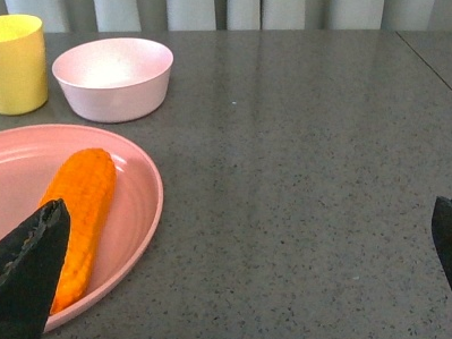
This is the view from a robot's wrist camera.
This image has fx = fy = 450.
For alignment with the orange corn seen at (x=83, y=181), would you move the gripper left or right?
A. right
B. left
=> B
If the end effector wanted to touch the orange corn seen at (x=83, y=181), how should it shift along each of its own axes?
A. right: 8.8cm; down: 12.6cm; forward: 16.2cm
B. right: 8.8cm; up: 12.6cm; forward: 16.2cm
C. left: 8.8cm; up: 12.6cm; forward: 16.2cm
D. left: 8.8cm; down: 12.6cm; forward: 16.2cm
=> D
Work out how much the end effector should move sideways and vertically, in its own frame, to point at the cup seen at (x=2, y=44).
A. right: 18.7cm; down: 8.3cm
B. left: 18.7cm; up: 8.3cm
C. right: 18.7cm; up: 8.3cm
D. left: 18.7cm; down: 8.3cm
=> D
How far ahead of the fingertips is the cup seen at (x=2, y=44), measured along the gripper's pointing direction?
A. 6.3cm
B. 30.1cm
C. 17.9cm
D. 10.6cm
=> B
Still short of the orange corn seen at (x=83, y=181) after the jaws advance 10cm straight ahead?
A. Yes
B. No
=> A
